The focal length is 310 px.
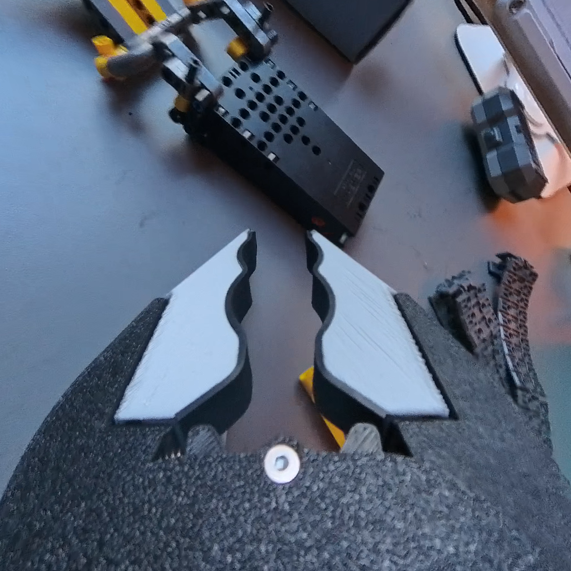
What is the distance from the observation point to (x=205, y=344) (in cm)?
8.0

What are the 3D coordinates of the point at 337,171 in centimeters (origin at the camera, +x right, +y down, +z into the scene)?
(3.0, -6.6, 17.1)

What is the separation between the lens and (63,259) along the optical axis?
4.88 inches

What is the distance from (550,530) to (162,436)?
66 millimetres

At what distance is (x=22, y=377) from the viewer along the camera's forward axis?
0.112 m

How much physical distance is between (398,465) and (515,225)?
1.146 ft

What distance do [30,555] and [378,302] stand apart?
0.284ft

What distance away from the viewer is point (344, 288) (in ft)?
0.325

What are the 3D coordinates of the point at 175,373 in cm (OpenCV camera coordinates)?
(-2.5, 2.0, 7.3)

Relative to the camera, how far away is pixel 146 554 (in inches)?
1.75

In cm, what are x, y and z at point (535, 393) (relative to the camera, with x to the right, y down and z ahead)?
(18.4, 7.7, 23.4)

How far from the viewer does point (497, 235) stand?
290mm

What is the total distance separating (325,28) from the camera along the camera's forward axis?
22.0 centimetres

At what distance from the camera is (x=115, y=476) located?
0.182 feet

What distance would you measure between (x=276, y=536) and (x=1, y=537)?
0.042 m

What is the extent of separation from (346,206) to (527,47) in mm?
242

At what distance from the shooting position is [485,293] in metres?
0.225
